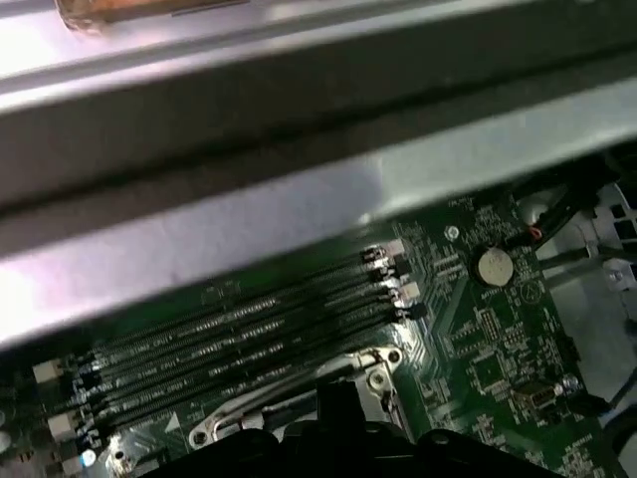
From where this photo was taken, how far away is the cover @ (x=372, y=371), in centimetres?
The depth is 18.1 cm.
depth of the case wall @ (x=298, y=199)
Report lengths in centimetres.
Approximately 3.7 cm.
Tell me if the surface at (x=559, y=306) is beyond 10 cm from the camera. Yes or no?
Yes
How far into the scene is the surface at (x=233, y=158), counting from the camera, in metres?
It's 0.036 m away.
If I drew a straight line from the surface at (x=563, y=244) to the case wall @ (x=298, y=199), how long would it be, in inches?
About 9.8 in, straight-line.
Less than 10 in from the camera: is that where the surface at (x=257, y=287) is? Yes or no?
Yes
